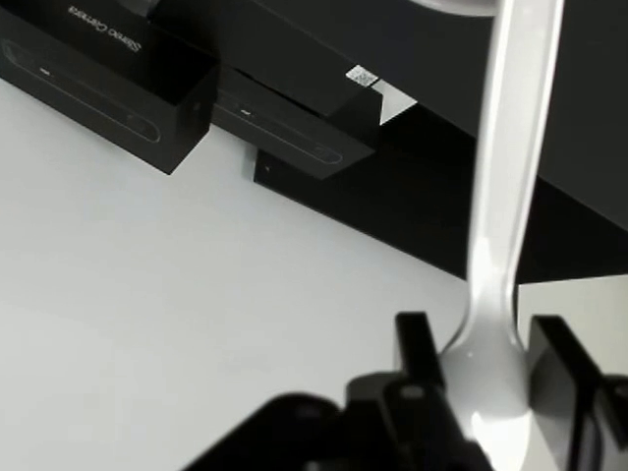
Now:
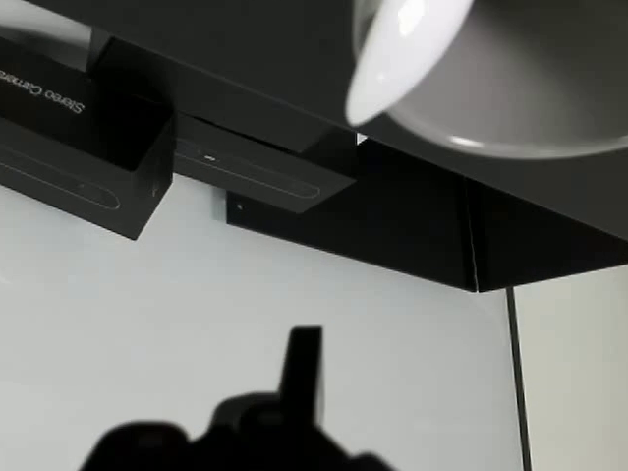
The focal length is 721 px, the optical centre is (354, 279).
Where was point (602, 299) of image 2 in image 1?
[606, 318]
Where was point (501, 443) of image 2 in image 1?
hidden
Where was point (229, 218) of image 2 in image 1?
[256, 177]
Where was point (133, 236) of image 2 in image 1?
[168, 171]
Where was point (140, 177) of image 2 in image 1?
[180, 114]
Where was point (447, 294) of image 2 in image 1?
[453, 285]
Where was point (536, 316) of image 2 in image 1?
hidden
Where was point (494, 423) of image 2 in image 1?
hidden
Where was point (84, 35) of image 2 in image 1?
out of view
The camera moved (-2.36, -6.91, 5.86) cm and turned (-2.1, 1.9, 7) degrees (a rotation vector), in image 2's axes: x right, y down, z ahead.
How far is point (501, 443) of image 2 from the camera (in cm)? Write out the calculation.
Match in image 1: hidden, so can't triangulate
Depth: about 106.5 cm
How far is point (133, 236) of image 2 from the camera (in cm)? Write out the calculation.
Match in image 1: (168, 171)
Lens distortion: small
Corrected for the turn = (168, 171) rotated by (2.1, -1.9, -7) degrees = (128, 168)
Shift in y = 168 - 236 = -68 px
Pixels from centre = 168 - 279 = -111 px
Depth = (focal length * move down - pixels from centre * move ahead) / shift = (721 * (-6.91) - (-111) * 5.86) / (-68) = (-4982.11 - (-650.46)) / (-68) = -4331.65 / (-68) = 63.7 cm
